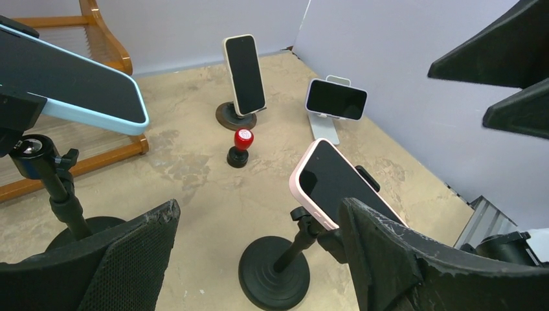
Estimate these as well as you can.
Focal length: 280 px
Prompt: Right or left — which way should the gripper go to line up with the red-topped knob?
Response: left

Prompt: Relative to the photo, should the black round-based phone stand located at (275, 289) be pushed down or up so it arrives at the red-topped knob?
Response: up

